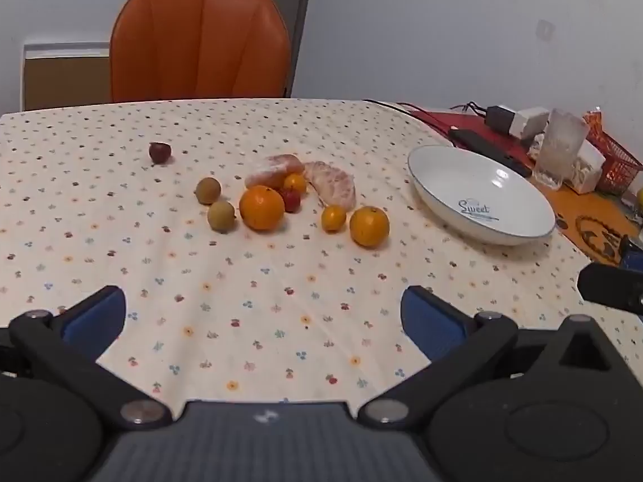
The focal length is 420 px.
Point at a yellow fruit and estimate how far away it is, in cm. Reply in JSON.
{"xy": [368, 226], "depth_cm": 38.0}
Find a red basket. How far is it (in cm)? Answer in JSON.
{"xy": [621, 168], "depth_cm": 61.4}
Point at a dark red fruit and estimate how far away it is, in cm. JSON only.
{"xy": [159, 153], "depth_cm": 46.1}
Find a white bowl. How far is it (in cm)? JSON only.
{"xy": [471, 191], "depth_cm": 51.3}
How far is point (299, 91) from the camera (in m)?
2.193
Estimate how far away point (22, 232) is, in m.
0.329
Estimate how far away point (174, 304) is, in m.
0.296
